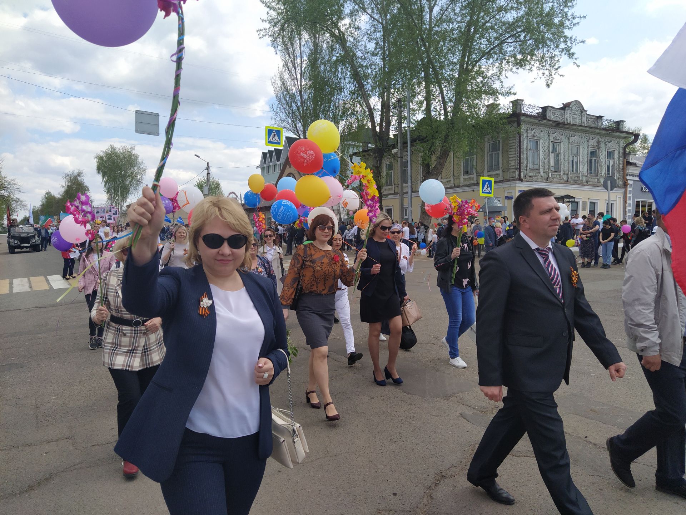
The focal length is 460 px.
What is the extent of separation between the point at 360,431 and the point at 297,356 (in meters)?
2.47

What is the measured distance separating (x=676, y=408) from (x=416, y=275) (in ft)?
42.9

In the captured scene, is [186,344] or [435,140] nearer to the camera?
[186,344]

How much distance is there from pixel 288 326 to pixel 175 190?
10.3ft

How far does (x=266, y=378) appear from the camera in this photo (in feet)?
6.47

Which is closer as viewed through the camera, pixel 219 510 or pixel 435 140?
pixel 219 510

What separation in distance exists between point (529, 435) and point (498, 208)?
2769 cm

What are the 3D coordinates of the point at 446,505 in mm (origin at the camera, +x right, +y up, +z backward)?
(671, -1604, -2977)

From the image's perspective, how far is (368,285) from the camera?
522cm

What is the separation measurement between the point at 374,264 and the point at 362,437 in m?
1.94

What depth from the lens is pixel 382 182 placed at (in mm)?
26375

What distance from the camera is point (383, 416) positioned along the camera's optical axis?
4.42 m

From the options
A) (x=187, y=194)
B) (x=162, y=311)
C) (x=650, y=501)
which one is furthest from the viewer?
(x=187, y=194)

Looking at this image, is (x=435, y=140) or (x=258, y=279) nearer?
(x=258, y=279)

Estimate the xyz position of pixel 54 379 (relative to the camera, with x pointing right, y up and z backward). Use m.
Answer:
(-3.66, -1.55, -5.81)

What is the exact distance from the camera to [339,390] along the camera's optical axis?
203 inches

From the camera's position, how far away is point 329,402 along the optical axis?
14.2 feet

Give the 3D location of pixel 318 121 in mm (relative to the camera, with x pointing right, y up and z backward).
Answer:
(-378, 2071, -6996)

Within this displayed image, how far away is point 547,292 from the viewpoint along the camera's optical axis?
8.66 feet

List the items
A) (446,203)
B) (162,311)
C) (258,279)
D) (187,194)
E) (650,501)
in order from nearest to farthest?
(162,311) < (258,279) < (650,501) < (446,203) < (187,194)

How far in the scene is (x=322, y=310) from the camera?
4586 millimetres

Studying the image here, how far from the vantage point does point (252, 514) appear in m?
2.92

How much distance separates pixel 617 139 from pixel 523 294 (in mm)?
40246
